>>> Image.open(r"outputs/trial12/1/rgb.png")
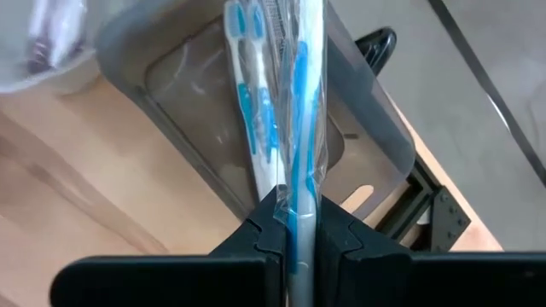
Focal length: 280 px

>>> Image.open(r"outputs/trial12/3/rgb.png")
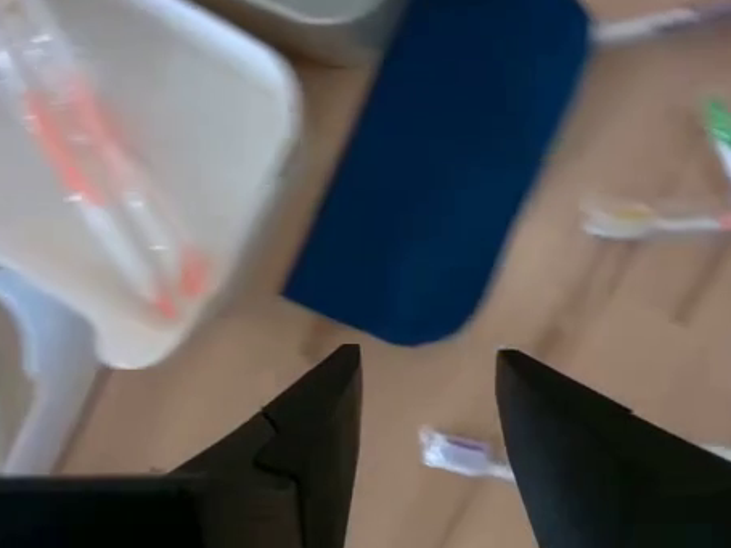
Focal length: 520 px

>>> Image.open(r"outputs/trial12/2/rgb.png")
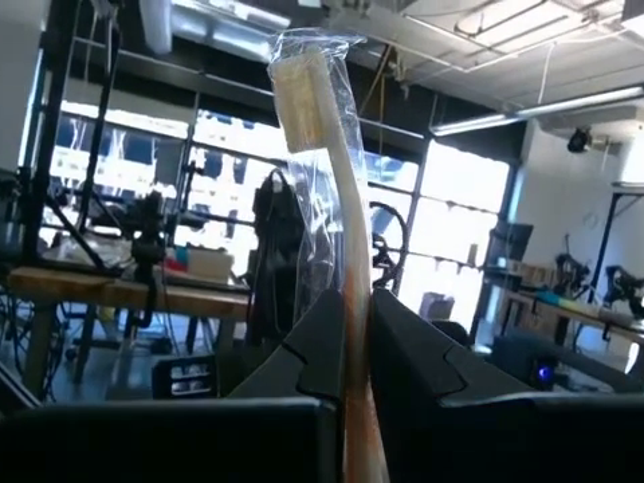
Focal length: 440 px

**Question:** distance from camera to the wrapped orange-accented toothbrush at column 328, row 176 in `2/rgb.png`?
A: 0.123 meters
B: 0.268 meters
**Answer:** A

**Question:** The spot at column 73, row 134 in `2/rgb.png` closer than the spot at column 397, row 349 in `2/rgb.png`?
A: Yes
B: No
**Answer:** B

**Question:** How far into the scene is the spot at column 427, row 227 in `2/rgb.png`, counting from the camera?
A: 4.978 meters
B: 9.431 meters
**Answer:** A

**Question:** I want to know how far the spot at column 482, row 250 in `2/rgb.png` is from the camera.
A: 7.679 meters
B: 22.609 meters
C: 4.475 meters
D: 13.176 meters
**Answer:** C

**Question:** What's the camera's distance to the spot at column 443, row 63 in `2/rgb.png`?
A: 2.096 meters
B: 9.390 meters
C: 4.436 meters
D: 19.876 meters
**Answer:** C

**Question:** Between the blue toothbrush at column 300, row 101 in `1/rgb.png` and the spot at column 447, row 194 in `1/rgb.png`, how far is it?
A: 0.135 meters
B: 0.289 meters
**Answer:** B

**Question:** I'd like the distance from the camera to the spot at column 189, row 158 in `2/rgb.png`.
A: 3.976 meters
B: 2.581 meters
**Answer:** A

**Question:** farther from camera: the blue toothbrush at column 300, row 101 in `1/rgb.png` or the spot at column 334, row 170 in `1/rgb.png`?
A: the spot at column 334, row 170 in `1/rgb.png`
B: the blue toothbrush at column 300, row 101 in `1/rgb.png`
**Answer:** A

